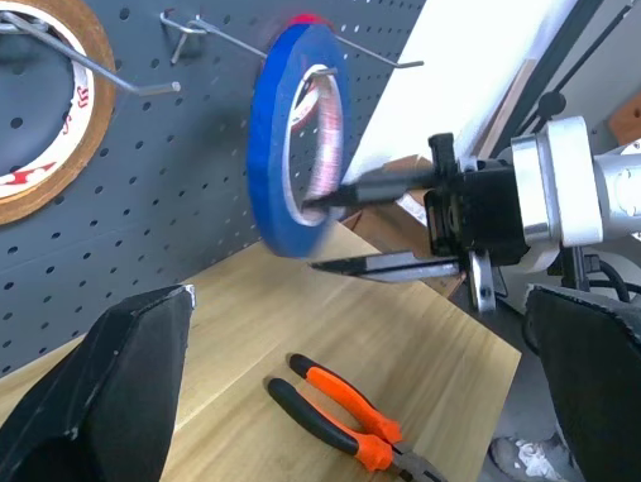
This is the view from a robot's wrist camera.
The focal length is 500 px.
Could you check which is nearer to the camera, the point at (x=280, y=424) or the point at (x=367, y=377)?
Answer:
point at (x=280, y=424)
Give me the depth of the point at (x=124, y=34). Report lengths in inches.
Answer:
9.5
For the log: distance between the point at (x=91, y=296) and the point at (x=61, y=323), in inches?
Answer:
1.0
